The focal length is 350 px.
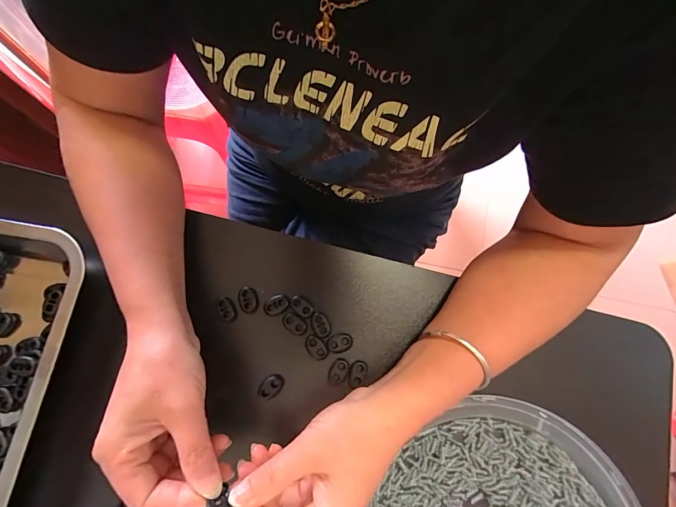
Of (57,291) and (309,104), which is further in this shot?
(57,291)

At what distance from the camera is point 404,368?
0.792ft

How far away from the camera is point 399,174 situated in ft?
0.87

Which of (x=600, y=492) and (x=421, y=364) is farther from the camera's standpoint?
(x=600, y=492)

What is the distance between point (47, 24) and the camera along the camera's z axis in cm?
24.8

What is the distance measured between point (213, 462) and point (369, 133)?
239 millimetres

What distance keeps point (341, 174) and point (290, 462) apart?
20.6cm

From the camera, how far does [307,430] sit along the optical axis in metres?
0.22

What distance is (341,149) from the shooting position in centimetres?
26.5

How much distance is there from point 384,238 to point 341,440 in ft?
0.94

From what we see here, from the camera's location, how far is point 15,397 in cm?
27.8

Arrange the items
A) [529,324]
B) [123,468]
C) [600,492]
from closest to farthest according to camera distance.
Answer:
[123,468] → [529,324] → [600,492]

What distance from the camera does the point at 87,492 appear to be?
0.31m

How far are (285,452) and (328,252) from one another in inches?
10.86

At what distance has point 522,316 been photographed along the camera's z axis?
0.25 m

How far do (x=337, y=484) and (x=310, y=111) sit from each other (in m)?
0.25

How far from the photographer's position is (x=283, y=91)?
25.7 cm

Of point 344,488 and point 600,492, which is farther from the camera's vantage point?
point 600,492

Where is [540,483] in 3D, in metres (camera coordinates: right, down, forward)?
(0.159, 0.180, 0.272)

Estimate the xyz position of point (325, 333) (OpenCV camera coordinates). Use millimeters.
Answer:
(-11, 68, 297)

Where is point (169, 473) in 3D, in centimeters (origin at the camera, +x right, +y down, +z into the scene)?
(-10.9, 14.2, 22.3)

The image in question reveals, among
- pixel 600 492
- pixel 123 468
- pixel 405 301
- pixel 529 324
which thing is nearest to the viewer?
pixel 123 468

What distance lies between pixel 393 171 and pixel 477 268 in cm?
11.1
